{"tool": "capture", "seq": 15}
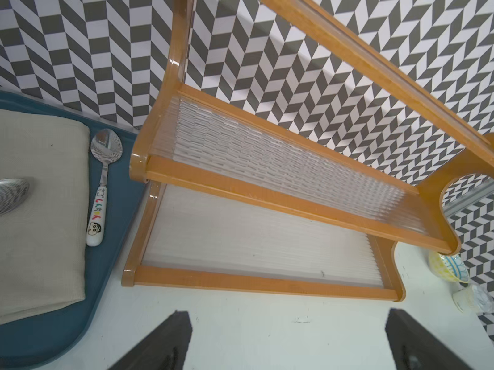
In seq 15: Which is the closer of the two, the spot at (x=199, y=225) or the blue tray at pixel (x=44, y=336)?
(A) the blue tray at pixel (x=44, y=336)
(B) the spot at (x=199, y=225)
(A) the blue tray at pixel (x=44, y=336)
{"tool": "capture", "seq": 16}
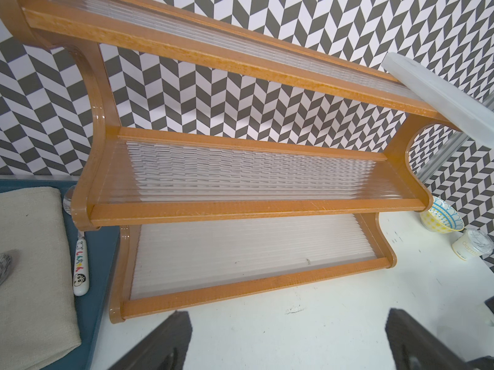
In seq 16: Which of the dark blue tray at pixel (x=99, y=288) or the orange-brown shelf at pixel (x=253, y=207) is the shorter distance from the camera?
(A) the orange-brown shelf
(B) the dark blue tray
(A) the orange-brown shelf
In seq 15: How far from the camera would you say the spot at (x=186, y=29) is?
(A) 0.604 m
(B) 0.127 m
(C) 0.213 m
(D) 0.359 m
(C) 0.213 m
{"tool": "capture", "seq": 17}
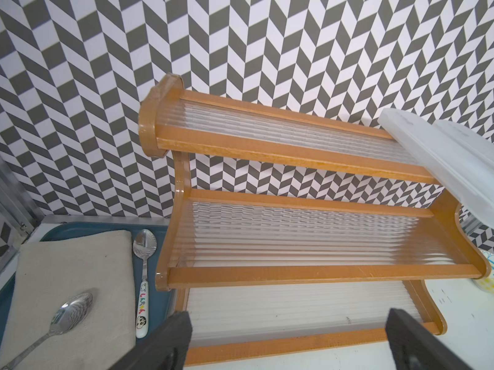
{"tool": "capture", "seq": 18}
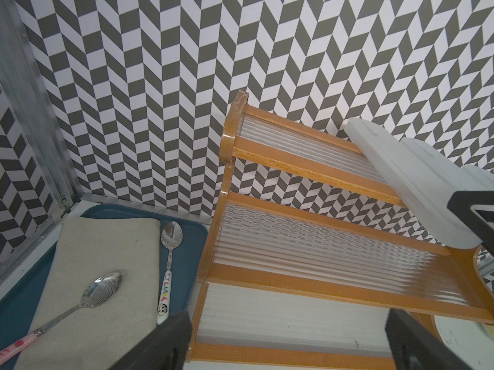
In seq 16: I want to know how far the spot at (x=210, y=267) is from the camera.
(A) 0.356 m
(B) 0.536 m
(A) 0.356 m
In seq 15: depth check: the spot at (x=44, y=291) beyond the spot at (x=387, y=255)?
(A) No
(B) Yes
(A) No
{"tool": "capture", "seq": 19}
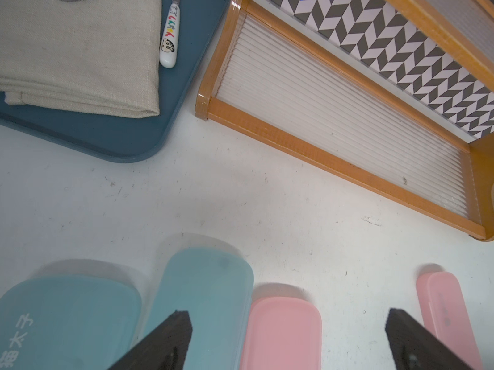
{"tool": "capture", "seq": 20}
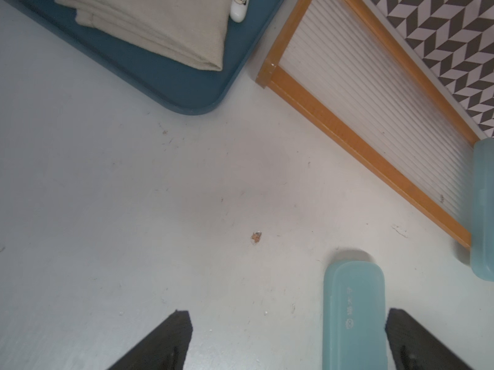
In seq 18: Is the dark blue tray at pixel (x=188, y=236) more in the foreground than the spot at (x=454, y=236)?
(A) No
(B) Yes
(A) No
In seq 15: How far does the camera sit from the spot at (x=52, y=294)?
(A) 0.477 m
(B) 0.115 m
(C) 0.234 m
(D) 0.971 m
(C) 0.234 m
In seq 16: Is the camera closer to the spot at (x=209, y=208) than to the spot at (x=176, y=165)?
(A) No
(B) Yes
(B) Yes
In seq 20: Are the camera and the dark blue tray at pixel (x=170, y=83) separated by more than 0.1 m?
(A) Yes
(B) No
(A) Yes
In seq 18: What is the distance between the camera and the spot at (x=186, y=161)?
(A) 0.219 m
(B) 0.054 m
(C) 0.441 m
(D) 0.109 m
(C) 0.441 m
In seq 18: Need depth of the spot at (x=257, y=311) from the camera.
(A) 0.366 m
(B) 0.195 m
(A) 0.366 m
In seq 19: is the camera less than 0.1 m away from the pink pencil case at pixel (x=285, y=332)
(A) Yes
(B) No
(B) No
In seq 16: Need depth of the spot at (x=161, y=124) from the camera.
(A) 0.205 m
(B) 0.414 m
(B) 0.414 m
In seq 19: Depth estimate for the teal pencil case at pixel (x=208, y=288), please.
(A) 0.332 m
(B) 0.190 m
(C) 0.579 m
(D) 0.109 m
(B) 0.190 m
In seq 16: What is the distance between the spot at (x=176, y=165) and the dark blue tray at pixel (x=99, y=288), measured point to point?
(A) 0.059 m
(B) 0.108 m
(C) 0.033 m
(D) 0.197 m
(D) 0.197 m
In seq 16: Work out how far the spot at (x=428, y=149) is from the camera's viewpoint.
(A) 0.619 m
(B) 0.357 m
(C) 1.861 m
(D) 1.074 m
(A) 0.619 m
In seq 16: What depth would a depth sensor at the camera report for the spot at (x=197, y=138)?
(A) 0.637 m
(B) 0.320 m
(B) 0.320 m
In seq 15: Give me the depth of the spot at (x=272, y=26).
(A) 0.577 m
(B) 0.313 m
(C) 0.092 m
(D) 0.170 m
(B) 0.313 m
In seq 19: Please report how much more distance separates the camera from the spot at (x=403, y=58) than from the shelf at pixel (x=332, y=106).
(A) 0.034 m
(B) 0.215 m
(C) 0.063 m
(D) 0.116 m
(C) 0.063 m
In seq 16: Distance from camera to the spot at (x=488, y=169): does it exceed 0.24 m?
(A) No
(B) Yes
(B) Yes
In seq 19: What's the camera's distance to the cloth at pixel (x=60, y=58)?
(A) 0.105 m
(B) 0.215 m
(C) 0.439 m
(B) 0.215 m
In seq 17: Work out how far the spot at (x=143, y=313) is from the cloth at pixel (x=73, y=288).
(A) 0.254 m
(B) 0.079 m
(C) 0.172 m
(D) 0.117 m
(D) 0.117 m
